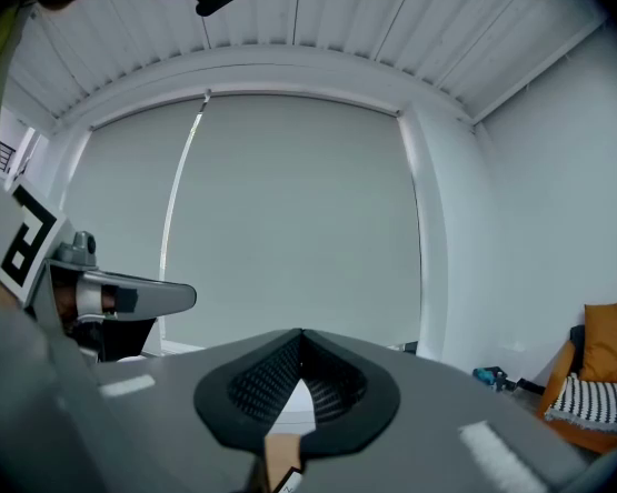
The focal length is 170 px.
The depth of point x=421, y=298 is 41 inches.
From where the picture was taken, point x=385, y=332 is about 38 inches away.
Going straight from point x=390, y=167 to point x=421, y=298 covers 39 inches.
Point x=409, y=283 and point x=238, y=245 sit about 44 inches from each other.
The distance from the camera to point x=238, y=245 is 36 inches.
